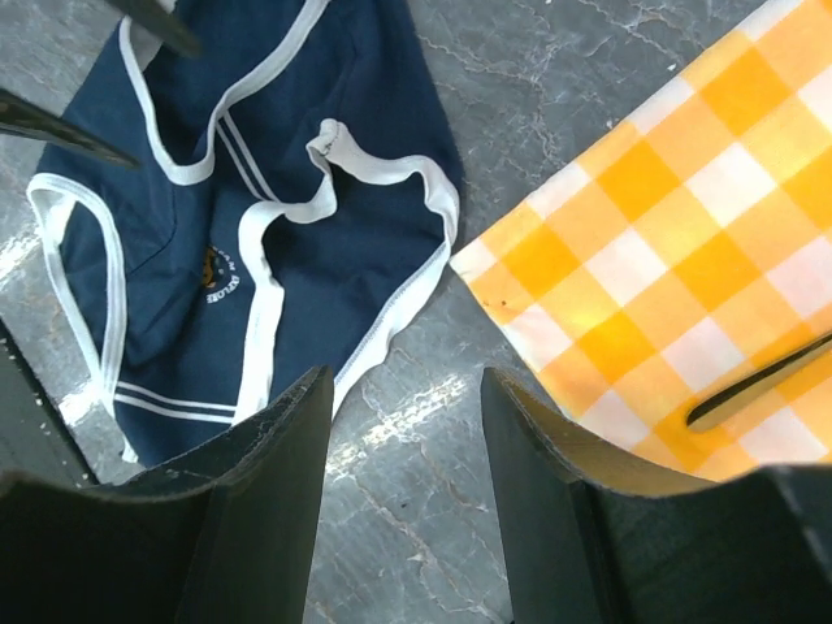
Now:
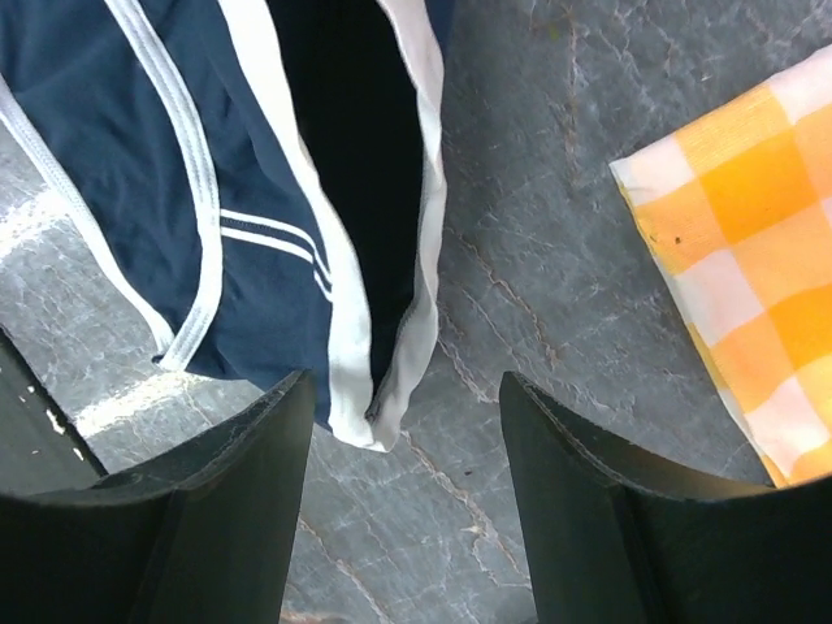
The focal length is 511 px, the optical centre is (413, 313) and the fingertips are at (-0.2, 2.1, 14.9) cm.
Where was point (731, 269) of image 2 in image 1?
[542, 317]
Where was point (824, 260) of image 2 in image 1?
[600, 302]
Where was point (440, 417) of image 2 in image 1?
[375, 460]
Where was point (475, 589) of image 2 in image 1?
[429, 618]
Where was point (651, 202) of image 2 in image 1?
[476, 279]
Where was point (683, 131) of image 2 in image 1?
[483, 235]
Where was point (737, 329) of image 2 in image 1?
[556, 359]
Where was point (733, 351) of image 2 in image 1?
[556, 375]
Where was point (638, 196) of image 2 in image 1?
[467, 277]
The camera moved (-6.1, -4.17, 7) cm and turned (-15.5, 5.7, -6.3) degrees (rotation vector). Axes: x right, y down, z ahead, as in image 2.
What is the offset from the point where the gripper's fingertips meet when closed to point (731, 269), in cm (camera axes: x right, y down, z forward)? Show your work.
Match in image 1: (542, 317)
Lens distortion: small
With the camera's turn undone = (542, 317) rotated by (15.5, -5.7, 6.3) degrees = (499, 189)
Shift in x = 499 - 731 = -232 px
Pixels from centre = 499 - 413 = 86 px
Depth = (focal length × move right - pixels from centre × move ahead) / shift = (511 × (-6.1) - 86 × 7) / (-232) = (-3117.1 - 602) / (-232) = -3719.1 / (-232) = 16.0 cm
Right of the camera = (x - centre x) × depth / focal length = (731 - 413) × 16.0 / 511 = 10.0 cm
Down from the camera = (y - centre y) × depth / focal length = (269 - 313) × 16.0 / 511 = -1.4 cm
Offset = (right, down, depth) - fingertips = (10.0, -1.4, 16.0) - (-0.2, 2.1, 14.9) = (10.2, -3.5, 1.1) cm
Between the fingers? no
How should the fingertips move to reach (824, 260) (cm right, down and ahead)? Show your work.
Match in image 1: (600, 302)
Lens distortion: small
With the camera's turn undone = (600, 302) rotated by (15.5, -5.7, 6.3) degrees = (558, 181)
Shift in x = 558 - 824 = -266 px
Pixels from centre = 558 - 413 = 145 px
Depth = (focal length × move right - pixels from centre × move ahead) / shift = (511 × (-6.1) - 145 × 7) / (-266) = (-3117.1 - 1015) / (-266) = -4132.1 / (-266) = 15.5 cm
Right of the camera ≈ 12.6 cm
Down from the camera ≈ -1.6 cm
Offset = (right, down, depth) - fingertips = (12.6, -1.6, 15.5) - (-0.2, 2.1, 14.9) = (12.8, -3.7, 0.6) cm
Between the fingers? no
